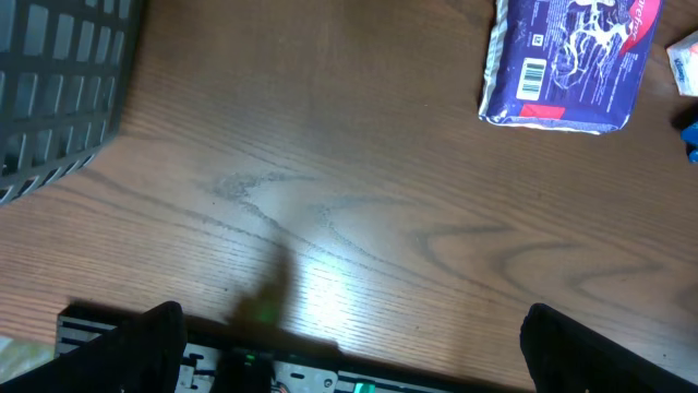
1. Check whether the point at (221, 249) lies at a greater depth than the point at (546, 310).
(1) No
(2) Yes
2
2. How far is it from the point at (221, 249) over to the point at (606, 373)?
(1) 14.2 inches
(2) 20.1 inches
1
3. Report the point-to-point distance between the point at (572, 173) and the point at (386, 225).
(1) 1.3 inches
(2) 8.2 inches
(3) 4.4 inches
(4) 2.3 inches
2
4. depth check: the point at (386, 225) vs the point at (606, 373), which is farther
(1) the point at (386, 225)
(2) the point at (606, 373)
1
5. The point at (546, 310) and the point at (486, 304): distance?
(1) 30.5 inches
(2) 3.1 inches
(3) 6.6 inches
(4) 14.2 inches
4
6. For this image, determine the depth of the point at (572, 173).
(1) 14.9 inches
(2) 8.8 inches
1
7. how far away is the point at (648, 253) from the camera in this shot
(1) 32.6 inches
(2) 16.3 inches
2
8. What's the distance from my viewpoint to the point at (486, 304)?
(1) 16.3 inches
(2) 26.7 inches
1
